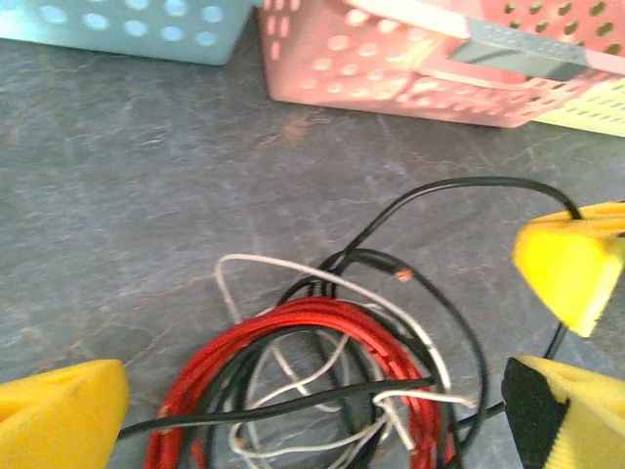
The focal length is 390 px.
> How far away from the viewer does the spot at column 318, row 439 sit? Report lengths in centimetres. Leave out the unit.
17.0
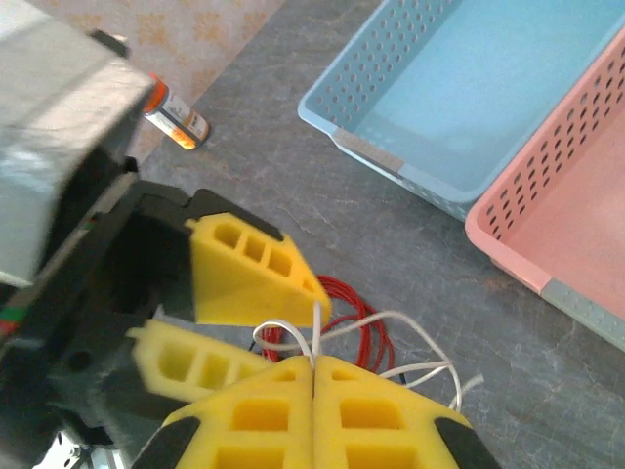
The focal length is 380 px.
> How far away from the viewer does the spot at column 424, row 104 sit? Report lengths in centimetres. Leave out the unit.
41.2
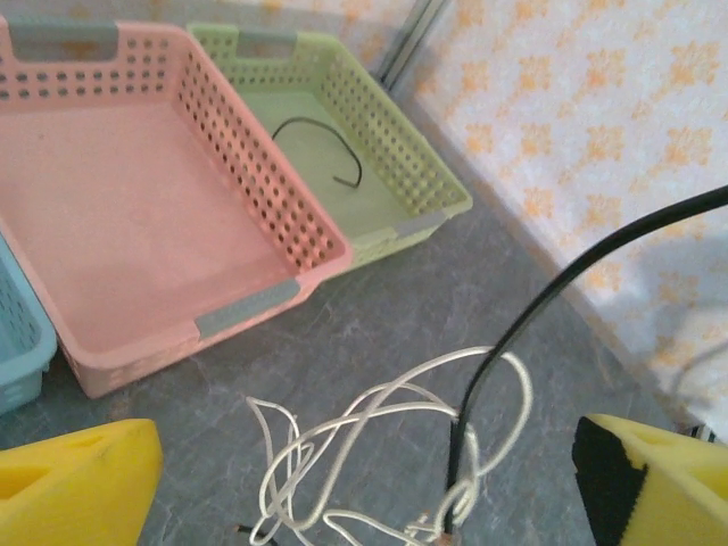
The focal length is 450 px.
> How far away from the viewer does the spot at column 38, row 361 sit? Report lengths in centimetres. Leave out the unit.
22.1
